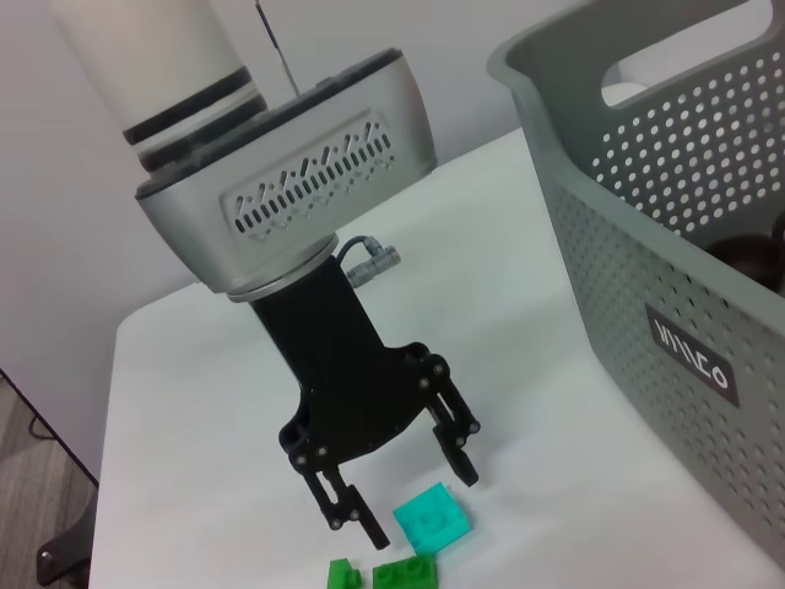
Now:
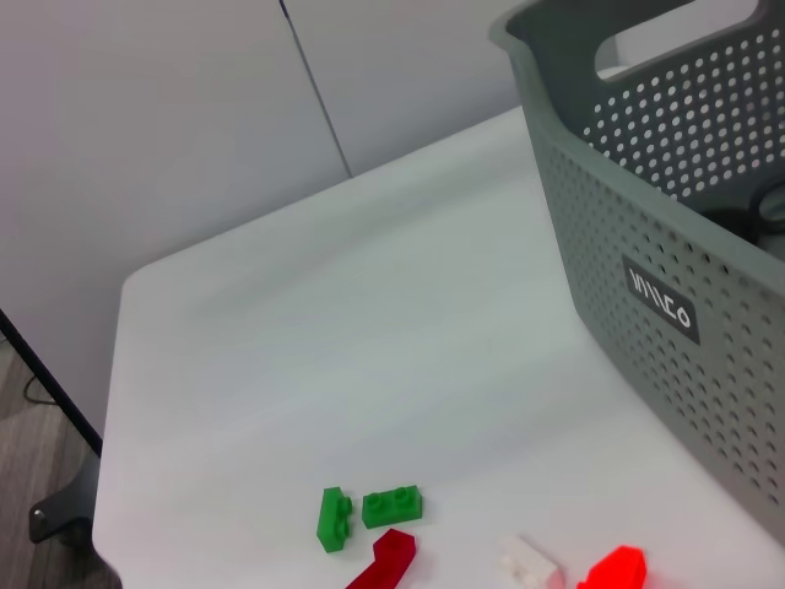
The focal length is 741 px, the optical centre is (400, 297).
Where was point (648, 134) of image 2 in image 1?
[661, 161]
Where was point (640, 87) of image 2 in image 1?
[651, 113]
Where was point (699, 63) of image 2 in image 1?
[713, 84]
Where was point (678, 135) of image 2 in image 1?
[693, 161]
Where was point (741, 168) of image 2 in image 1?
[761, 192]
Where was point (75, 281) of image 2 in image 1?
[69, 327]
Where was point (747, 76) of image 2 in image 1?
[764, 96]
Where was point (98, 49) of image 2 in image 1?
[84, 89]
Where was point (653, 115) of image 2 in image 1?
[665, 142]
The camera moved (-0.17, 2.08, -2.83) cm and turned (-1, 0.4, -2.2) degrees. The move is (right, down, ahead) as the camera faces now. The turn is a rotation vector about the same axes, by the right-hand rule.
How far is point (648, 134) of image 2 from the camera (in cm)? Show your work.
In image 1: (661, 161)
Lens distortion: small
Without the rotation = (661, 161) rotated by (1, -0.4, 2.2) degrees = (661, 158)
Parallax in y = 158 - 134 = 24 px
Pixels from centre = 158 - 297 = -139 px
Depth = (focal length · move down - pixels from centre · move ahead) / parallax = (741 · 2.08 - (-139) · (-2.83)) / 24 = (1541.28 - 393.37) / 24 = 1147.91 / 24 = 47.8 cm
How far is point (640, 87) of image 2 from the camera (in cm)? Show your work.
In image 1: (651, 113)
Lens distortion: small
Without the rotation = (651, 113) rotated by (1, -0.4, 2.2) degrees = (653, 109)
Parallax in y = 109 - 87 = 22 px
Pixels from centre = 109 - 297 = -188 px
Depth = (focal length · move down - pixels from centre · move ahead) / parallax = (741 · 2.08 - (-188) · (-2.83)) / 22 = (1541.28 - 532.04) / 22 = 1009.24 / 22 = 45.9 cm
